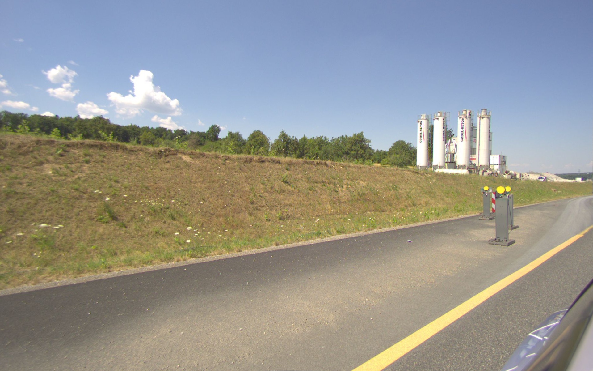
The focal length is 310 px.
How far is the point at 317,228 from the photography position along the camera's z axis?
11797 mm

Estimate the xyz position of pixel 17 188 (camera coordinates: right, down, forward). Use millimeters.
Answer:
(-7541, 162, 8414)

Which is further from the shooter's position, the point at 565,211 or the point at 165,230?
the point at 565,211

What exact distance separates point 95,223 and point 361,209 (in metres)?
11.5

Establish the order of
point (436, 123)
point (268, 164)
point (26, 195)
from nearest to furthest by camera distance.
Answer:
1. point (26, 195)
2. point (268, 164)
3. point (436, 123)

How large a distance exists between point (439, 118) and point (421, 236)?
257 feet

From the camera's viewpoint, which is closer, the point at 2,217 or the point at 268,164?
the point at 2,217

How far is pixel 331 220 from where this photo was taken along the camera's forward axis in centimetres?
1316

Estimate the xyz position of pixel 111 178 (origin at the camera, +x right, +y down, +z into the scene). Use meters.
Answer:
(-6.04, -0.10, 10.24)

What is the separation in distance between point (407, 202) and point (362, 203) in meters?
3.92

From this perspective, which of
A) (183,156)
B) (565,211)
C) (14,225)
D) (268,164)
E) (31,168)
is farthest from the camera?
(565,211)

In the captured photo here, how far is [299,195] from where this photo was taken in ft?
47.4

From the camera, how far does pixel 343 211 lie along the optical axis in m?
14.8

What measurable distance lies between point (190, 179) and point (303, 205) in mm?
4998

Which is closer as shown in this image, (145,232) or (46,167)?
(145,232)

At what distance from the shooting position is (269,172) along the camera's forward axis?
1513 cm

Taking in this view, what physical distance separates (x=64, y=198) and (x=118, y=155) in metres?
3.04

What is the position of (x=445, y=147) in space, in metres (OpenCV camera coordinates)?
(38.86, -8.26, 77.69)

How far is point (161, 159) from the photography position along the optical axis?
1239 centimetres

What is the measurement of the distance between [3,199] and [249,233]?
258 inches

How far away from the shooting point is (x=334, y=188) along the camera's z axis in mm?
16593

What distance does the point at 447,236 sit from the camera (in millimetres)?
8888

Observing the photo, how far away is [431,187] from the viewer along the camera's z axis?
23.9 metres
